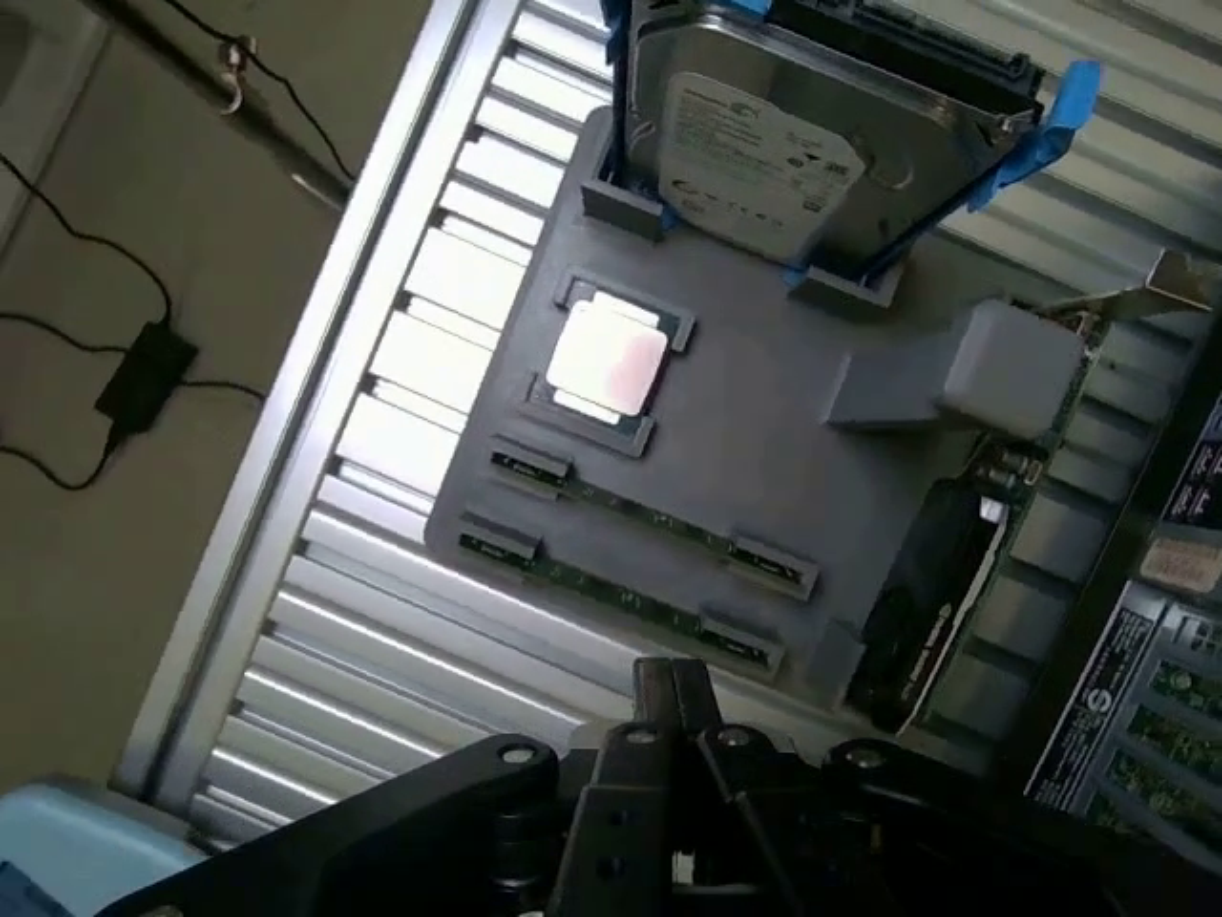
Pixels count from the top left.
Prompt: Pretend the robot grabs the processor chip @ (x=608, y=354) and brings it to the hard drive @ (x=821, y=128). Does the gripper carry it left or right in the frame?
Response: right

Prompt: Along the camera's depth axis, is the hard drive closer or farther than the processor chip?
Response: closer

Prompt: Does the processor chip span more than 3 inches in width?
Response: no

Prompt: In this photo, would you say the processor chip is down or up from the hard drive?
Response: down

